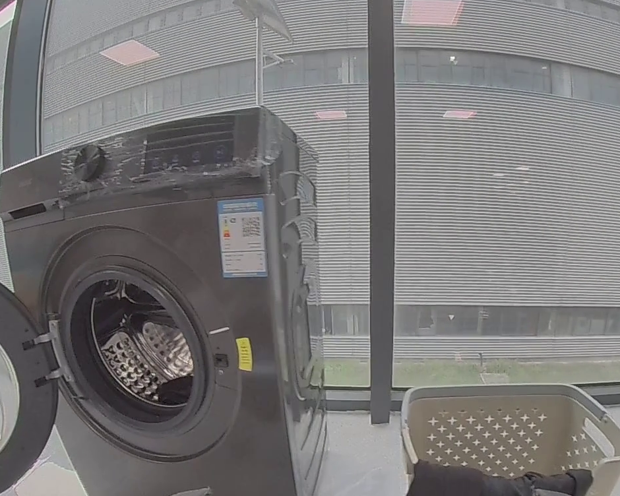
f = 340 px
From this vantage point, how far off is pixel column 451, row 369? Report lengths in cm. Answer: around 108.6 centimeters
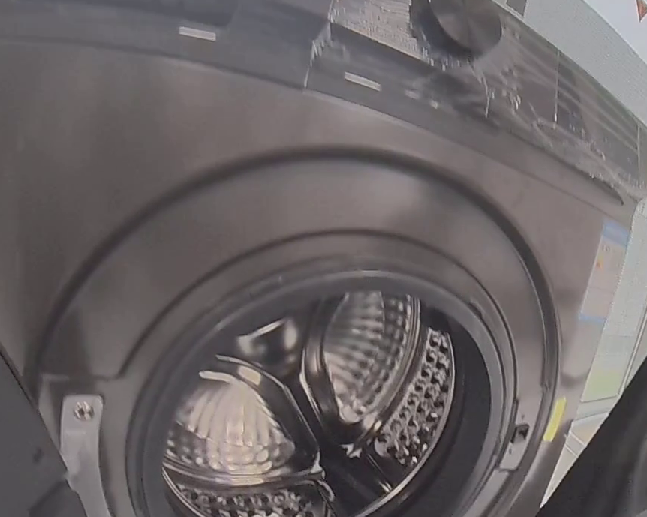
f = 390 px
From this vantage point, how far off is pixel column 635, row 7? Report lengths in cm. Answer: around 113.8 centimeters
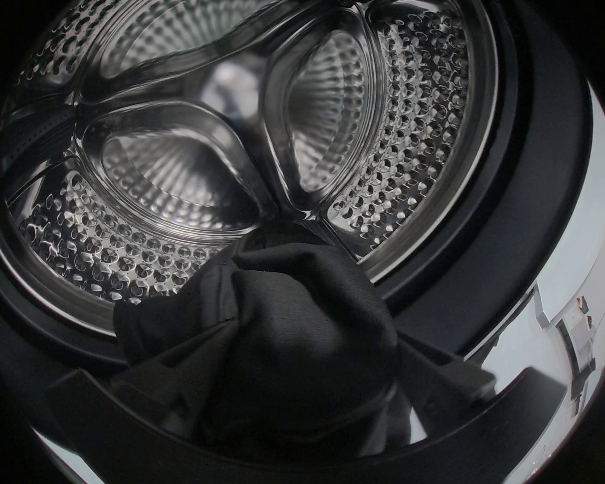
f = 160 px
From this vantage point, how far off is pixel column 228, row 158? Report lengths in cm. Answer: around 21.1 centimeters
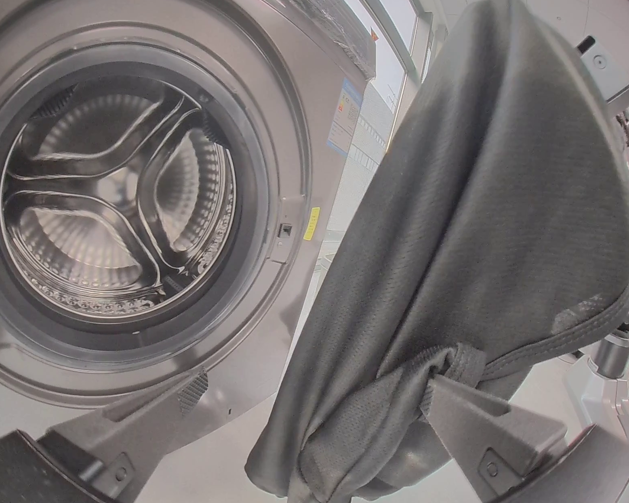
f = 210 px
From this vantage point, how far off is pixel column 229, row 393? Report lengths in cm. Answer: around 32.9 centimeters
